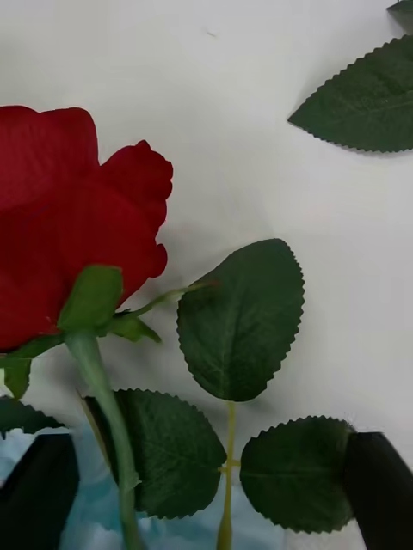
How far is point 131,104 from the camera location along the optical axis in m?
0.145

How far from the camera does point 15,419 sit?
0.148 meters

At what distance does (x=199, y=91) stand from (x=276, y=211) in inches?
2.43

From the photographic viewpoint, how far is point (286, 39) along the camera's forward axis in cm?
14.3

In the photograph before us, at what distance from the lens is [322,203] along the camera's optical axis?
14.8cm

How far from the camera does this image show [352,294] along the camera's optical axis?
0.497 ft

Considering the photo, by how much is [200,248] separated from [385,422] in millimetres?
118

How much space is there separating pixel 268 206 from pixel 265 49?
6.7cm

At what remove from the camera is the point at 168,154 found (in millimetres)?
147

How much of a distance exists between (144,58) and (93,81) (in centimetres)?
2.4

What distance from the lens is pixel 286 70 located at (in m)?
0.144

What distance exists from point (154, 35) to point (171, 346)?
0.445 ft

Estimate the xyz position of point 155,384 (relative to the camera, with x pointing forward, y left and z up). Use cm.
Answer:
(15.5, 2.1, -5.0)

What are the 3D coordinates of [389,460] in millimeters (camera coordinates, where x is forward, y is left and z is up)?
(85, -47, -47)

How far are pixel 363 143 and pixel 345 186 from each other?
0.062 feet

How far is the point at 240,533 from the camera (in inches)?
6.10

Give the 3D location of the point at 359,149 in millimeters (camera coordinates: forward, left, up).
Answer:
(146, -68, 55)

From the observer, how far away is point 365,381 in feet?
0.507
